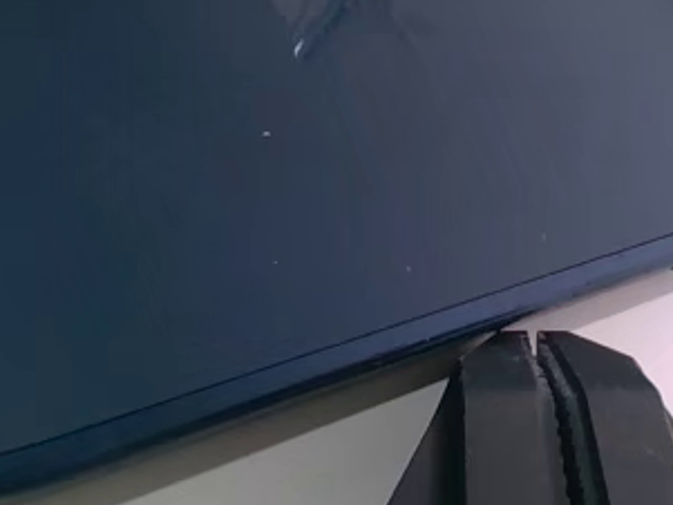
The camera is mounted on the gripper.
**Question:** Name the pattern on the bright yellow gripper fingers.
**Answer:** The gripper fingers are black, not yellow.

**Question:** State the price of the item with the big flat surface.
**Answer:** Can't tell from the photo.

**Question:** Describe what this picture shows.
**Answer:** A close-up of a large, dark, glossy flat panel with a few small specks, with black gripper fingers touching or near its lower edge above a pale surface.

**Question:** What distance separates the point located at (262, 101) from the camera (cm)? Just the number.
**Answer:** 9.9

